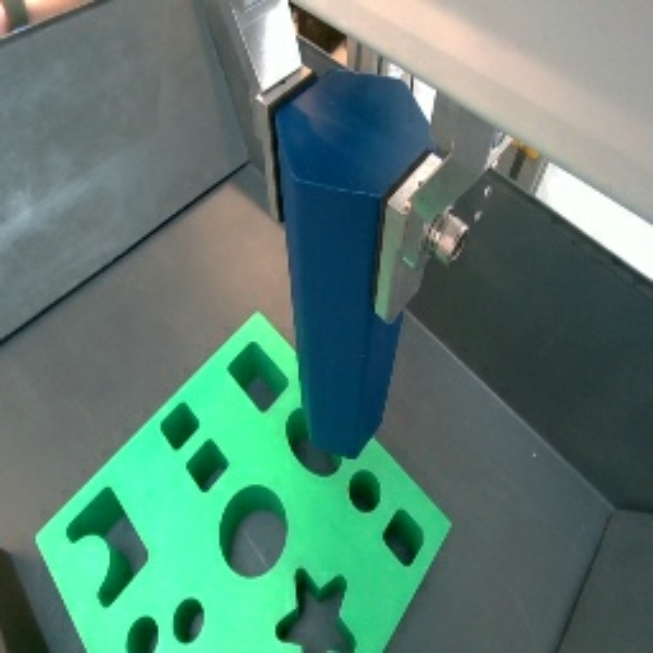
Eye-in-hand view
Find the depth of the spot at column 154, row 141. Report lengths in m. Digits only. 0.49
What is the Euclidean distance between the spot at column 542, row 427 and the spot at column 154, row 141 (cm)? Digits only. 51
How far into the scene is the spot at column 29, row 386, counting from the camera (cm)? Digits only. 41
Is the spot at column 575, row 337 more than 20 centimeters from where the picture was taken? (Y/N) Y
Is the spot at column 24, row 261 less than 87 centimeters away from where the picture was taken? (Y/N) Y
